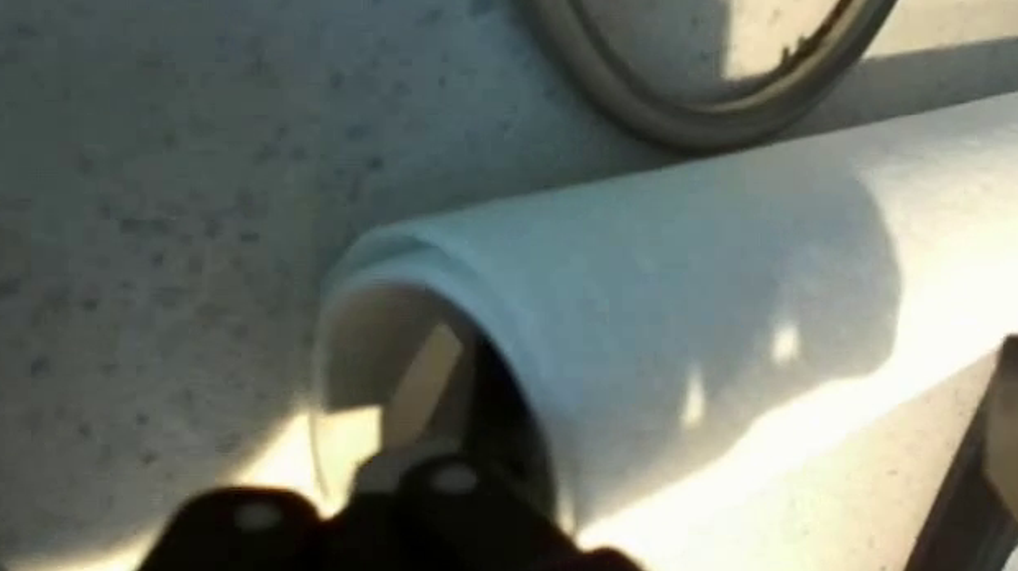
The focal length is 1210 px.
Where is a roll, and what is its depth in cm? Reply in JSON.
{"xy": [723, 302], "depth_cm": 16.0}
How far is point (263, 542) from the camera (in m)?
0.109
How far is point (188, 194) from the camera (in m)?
0.142
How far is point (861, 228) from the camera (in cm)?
18.6
